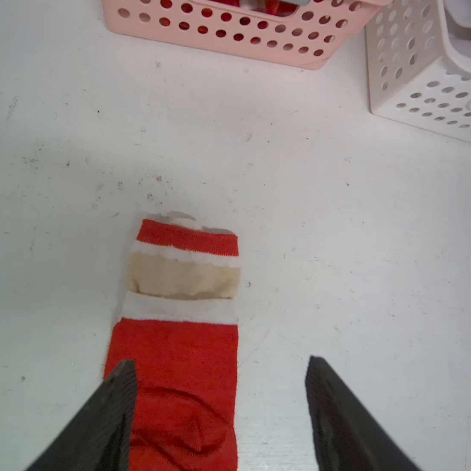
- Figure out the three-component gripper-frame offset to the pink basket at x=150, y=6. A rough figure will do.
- Estimate: 0.05 meters left, 0.12 meters up and 0.18 meters forward.
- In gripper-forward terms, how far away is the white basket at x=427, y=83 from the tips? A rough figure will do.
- 0.19 meters from the fingertips.
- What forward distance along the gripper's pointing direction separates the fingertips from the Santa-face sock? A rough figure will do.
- About 0.07 meters along the axis.
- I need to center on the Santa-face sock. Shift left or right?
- Hmm, left.
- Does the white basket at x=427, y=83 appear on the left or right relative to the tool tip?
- Right, I think.
